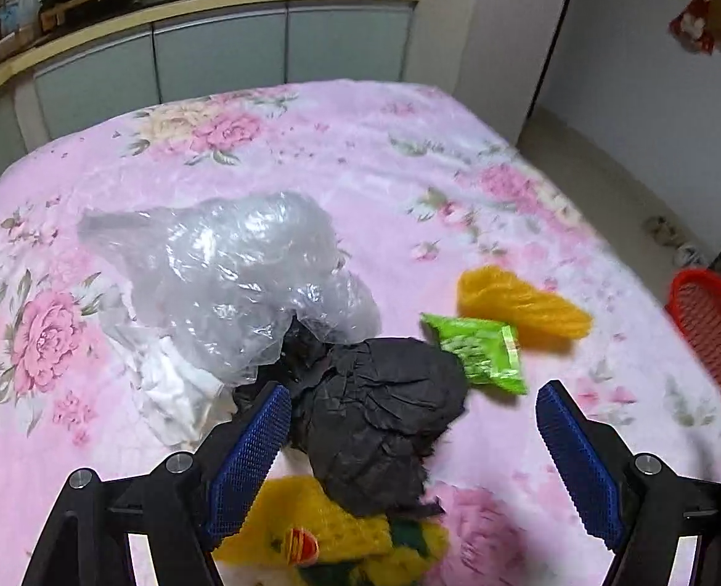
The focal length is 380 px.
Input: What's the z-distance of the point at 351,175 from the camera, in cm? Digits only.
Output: 32
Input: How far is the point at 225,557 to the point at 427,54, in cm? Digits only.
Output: 116
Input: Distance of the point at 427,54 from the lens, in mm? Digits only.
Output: 931
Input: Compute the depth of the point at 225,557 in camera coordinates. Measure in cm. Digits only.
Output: 11
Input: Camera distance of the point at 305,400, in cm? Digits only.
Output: 13
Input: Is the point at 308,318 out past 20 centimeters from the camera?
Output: No.
